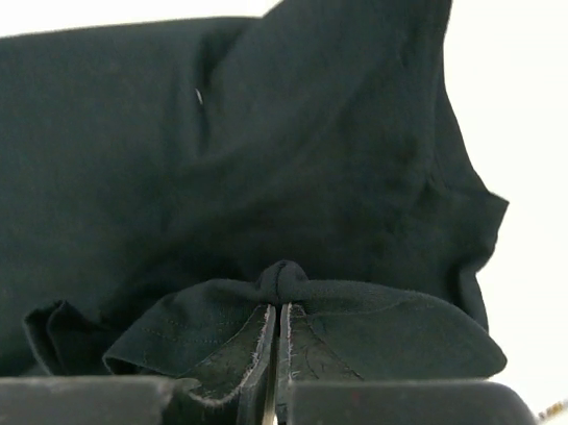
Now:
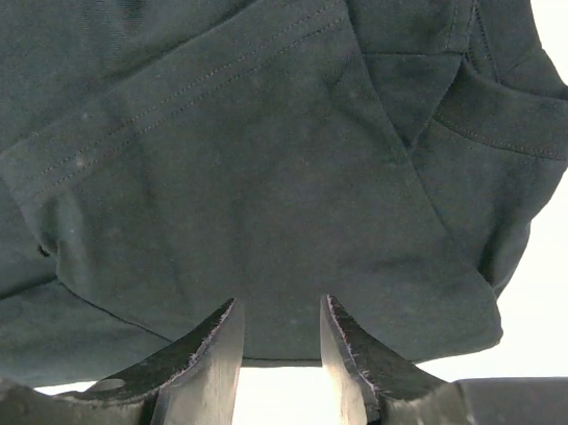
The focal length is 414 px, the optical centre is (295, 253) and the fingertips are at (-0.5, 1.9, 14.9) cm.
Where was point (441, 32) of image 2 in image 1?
[413, 160]
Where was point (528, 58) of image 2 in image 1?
[464, 175]
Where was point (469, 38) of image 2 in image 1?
[430, 164]
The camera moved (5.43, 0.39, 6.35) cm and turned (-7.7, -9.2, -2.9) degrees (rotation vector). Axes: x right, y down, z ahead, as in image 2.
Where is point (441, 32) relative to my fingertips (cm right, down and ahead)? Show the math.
Match in image 1: (413, 160)
Lens distortion: small
Corrected for the turn = (413, 160) rotated by (7.7, 9.2, 2.9) degrees = (503, 100)
Disparity in y = 100 - 32 = 68 px
Pixels from centre = 100 - 253 = -153 px
Depth = (focal length * move down - pixels from centre * move ahead) / disparity = (414 * 0.39 - (-153) * 6.35) / 68 = (161.46 - (-971.55)) / 68 = 1133.01 / 68 = 16.7 cm
Right of the camera = (x - centre x) * depth / focal length = (441 - 295) * 16.7 / 414 = 5.9 cm
Down from the camera = (y - centre y) * depth / focal length = (32 - 253) * 16.7 / 414 = -8.9 cm
Offset = (right, down, depth) - fingertips = (5.9, -8.9, 16.7) - (-0.5, 1.9, 14.9) = (6.4, -10.8, 1.8) cm
Between the fingers? no
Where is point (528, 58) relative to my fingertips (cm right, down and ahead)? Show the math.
Match in image 1: (464, 175)
Lens distortion: small
Corrected for the turn = (464, 175) rotated by (7.7, 9.2, 2.9) degrees = (562, 117)
Disparity in y = 117 - 58 = 59 px
Pixels from centre = 117 - 253 = -136 px
Depth = (focal length * move down - pixels from centre * move ahead) / disparity = (414 * 0.39 - (-136) * 6.35) / 59 = (161.46 - (-863.6)) / 59 = 1025.06 / 59 = 17.4 cm
Right of the camera ≈ 10.0 cm
Down from the camera ≈ -8.3 cm
Offset = (right, down, depth) - fingertips = (10.0, -8.3, 17.4) - (-0.5, 1.9, 14.9) = (10.5, -10.2, 2.5) cm
Between the fingers? no
